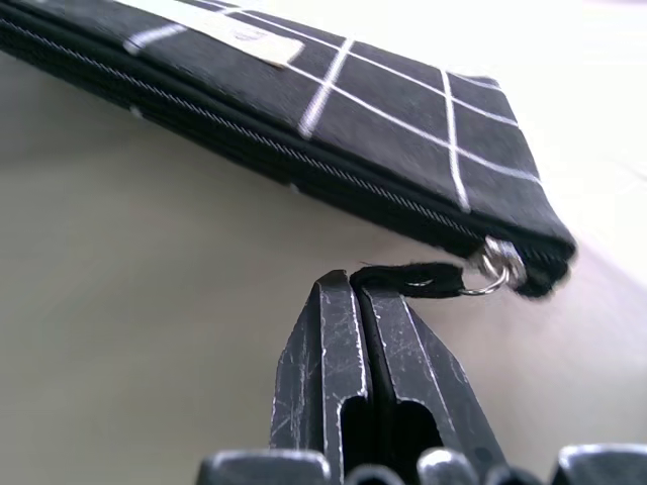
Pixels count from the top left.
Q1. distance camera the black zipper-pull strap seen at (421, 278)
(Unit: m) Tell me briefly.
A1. The black zipper-pull strap seen at (421, 278) is at a depth of 0.095 meters.

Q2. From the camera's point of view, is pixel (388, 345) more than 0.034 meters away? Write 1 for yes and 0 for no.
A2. 1

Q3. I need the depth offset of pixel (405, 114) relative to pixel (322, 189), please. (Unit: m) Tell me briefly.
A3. Along the optical axis, pixel (405, 114) is offset behind pixel (322, 189) by 0.027 meters.

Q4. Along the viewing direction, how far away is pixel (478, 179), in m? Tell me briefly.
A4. In camera coordinates, pixel (478, 179) has a depth of 0.101 meters.

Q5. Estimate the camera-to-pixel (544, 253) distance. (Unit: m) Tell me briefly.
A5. From where the picture was taken, pixel (544, 253) is about 0.090 meters away.

